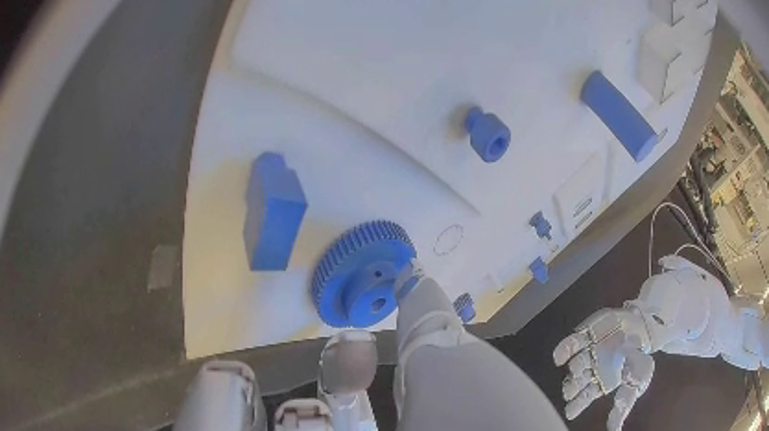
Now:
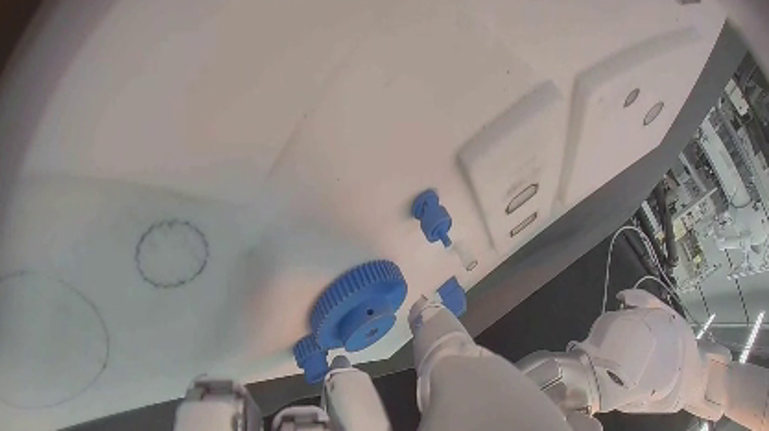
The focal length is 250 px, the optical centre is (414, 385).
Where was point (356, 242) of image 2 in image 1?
[504, 239]
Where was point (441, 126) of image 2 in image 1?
[549, 184]
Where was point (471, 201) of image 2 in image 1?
[555, 212]
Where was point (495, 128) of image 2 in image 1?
[570, 179]
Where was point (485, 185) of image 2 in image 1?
[565, 205]
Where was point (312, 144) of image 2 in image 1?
[508, 199]
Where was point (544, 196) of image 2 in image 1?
[595, 201]
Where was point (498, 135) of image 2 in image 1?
[572, 182]
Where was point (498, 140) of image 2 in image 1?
[572, 185]
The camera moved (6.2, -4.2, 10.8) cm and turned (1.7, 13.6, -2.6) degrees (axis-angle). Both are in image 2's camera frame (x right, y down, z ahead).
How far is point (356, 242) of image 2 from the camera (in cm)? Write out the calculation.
In image 1: (504, 239)
Lens distortion: too large to triangulate
Depth ≈ 10.6 cm
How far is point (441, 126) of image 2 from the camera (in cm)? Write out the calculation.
In image 1: (549, 184)
Lens distortion: too large to triangulate
Depth ≈ 7.1 cm
